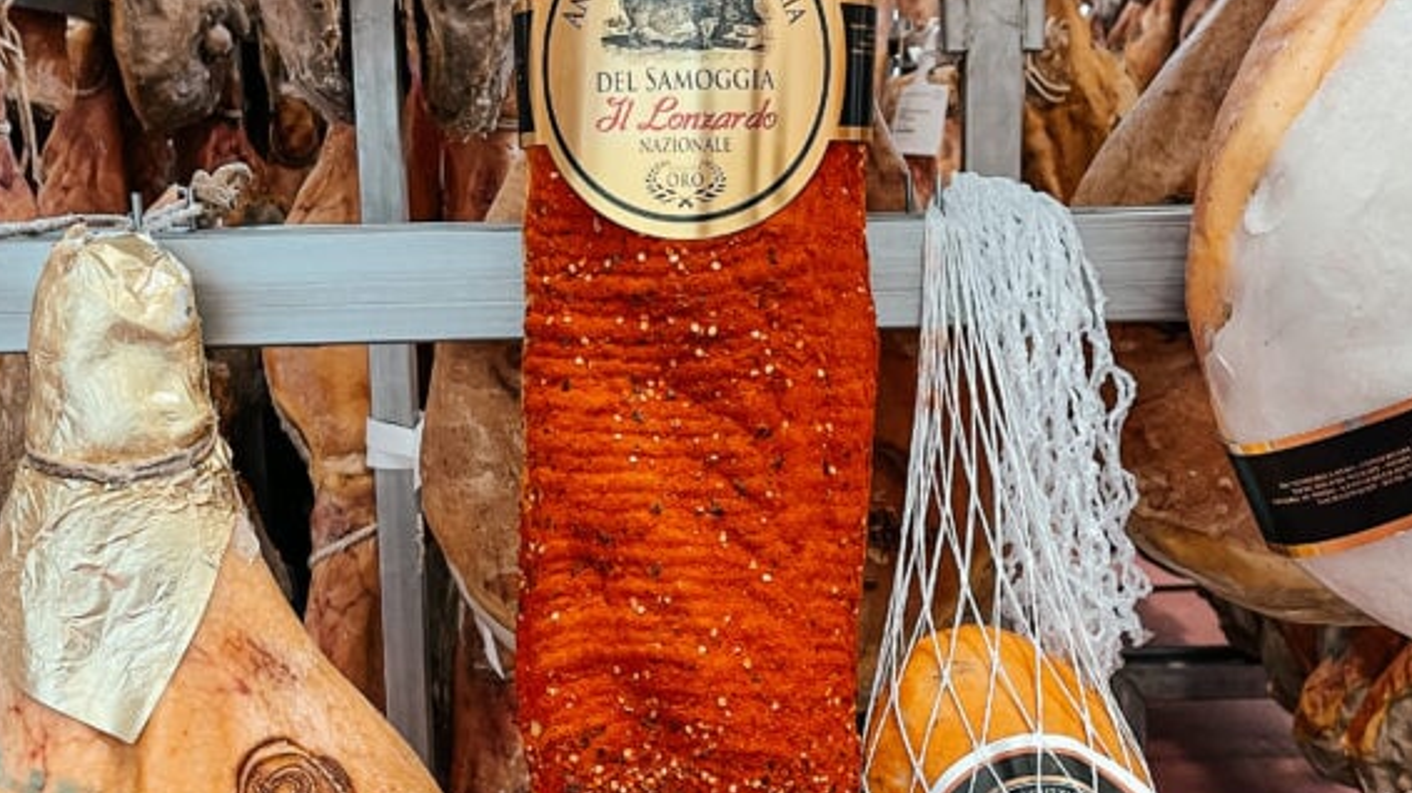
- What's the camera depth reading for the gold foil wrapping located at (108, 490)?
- Approximately 3.9 feet
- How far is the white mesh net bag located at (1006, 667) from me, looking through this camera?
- Approximately 4.0 feet
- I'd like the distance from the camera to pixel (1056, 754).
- Approximately 4.0 feet
